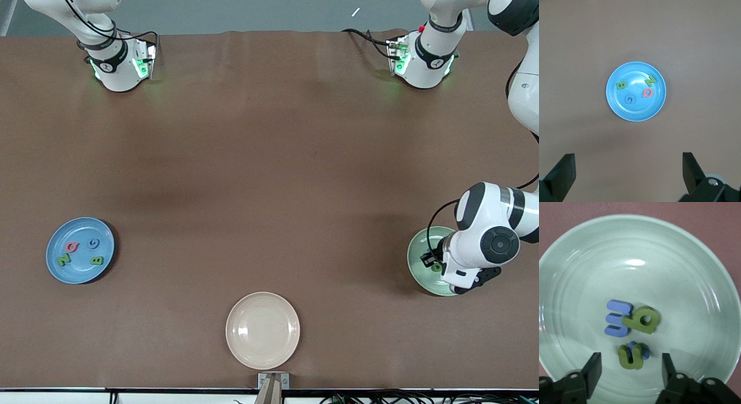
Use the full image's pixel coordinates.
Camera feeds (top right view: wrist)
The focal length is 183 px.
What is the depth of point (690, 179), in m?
0.12
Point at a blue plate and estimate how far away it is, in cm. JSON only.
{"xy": [630, 112], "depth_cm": 61.5}
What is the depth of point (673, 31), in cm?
62.6
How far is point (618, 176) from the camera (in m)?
0.62
